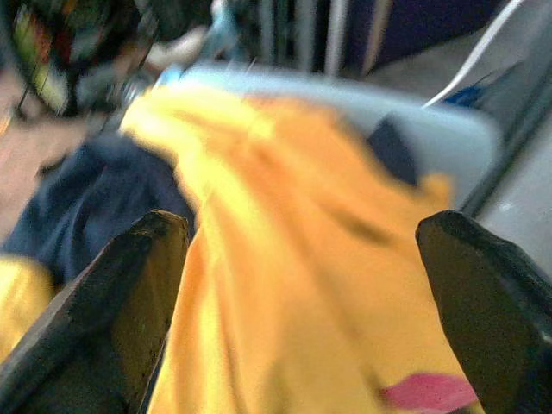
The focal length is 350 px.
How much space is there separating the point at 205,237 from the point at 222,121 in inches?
3.72

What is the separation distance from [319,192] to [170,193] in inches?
3.77

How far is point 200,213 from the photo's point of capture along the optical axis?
7.01 inches

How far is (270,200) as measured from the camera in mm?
184

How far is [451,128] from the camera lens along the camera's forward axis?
29.7 cm

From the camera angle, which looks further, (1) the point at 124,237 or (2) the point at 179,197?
(2) the point at 179,197

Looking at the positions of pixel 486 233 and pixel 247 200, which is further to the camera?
pixel 247 200

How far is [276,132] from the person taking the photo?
208 mm

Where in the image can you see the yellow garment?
(285, 285)

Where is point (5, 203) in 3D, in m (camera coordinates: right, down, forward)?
(-0.791, 0.005, 1.011)

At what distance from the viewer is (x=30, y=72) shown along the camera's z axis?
3.327 ft

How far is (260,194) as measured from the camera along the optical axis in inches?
7.22

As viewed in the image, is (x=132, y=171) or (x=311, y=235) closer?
(x=311, y=235)

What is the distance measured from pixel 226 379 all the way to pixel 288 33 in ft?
3.807

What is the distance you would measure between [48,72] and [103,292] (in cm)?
135.4

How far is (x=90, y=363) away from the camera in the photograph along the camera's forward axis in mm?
57

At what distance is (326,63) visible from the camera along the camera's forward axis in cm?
115.4

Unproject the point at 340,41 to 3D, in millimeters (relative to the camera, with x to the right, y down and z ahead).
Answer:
(211, -510, 1097)
